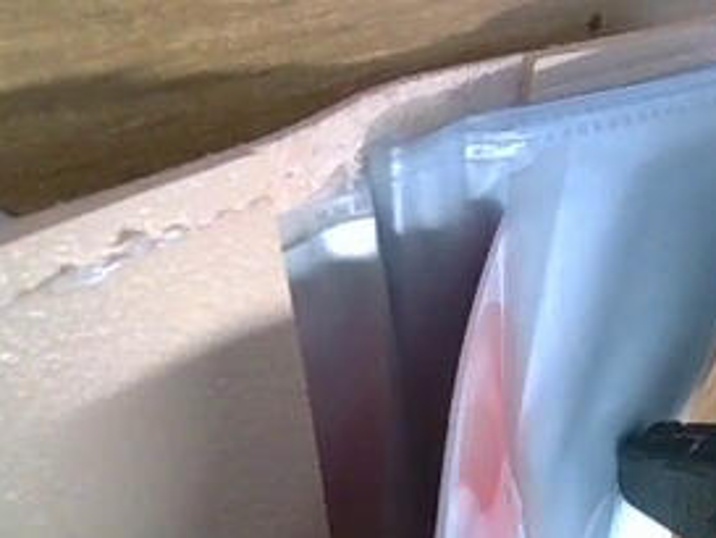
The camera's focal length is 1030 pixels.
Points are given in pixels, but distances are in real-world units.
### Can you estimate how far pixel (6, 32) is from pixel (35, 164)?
Approximately 8 millimetres

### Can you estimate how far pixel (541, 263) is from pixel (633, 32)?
Approximately 35 millimetres

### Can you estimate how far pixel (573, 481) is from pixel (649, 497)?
Approximately 20 millimetres

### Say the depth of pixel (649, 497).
Approximately 142 millimetres

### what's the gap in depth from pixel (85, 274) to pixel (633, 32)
Approximately 57 millimetres

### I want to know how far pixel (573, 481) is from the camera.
Approximately 129 millimetres

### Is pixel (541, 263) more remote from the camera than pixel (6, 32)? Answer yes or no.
Yes

